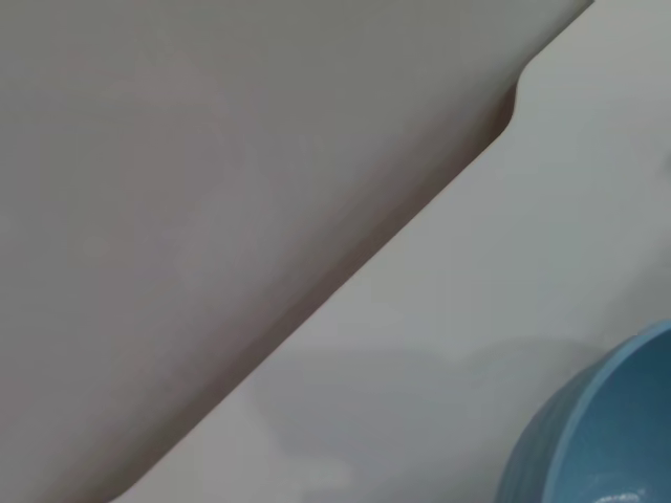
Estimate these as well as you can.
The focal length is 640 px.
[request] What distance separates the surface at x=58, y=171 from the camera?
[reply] About 23.0 centimetres
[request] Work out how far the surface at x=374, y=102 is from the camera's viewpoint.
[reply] About 34.7 centimetres
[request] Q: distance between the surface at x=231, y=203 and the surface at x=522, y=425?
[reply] About 17.8 centimetres
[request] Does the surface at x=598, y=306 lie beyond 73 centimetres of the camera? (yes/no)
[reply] No
